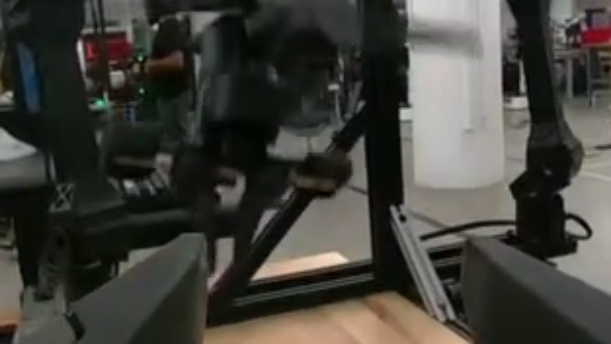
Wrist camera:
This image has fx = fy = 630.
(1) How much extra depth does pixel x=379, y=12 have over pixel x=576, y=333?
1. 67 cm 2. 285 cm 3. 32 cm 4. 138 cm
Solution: 1.
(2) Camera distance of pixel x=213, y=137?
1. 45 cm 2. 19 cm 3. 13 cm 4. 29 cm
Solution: 1.
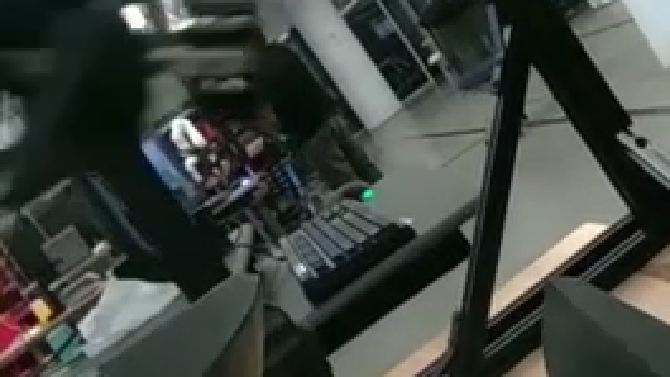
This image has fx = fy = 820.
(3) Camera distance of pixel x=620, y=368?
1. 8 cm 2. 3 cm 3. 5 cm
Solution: 1.
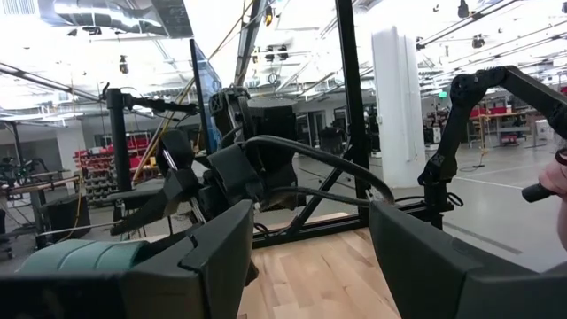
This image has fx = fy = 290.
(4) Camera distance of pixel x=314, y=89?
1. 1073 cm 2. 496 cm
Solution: 2.
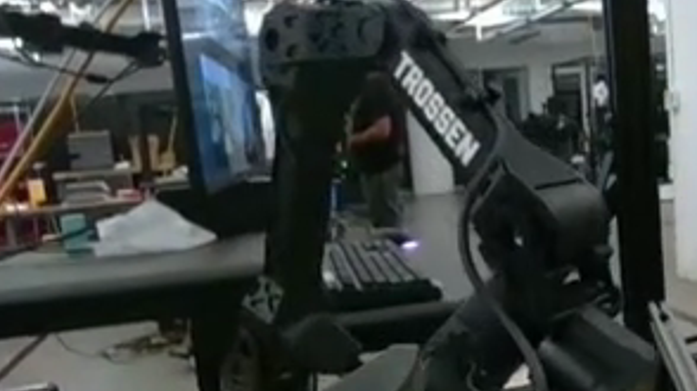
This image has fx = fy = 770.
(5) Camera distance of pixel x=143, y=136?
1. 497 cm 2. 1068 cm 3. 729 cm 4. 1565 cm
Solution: 1.
